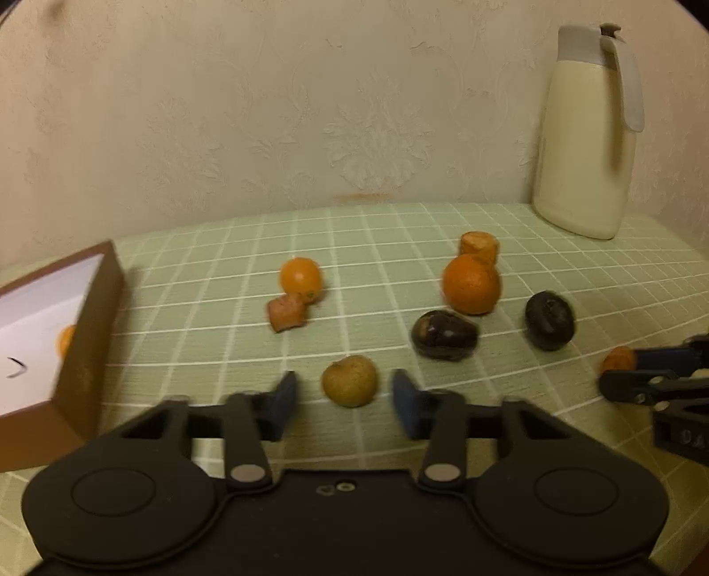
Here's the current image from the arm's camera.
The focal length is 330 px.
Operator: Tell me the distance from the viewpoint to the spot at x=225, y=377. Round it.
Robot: Approximately 7 inches
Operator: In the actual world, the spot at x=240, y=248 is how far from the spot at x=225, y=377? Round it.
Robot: Approximately 7 inches
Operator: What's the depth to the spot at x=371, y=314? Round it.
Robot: Approximately 9 inches
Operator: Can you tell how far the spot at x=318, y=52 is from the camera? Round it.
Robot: Approximately 12 inches
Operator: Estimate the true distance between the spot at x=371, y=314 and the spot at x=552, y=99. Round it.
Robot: Approximately 14 inches
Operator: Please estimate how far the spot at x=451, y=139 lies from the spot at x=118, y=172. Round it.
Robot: Approximately 18 inches
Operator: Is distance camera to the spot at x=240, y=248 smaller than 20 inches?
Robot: Yes
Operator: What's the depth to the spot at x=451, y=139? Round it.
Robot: Approximately 15 inches
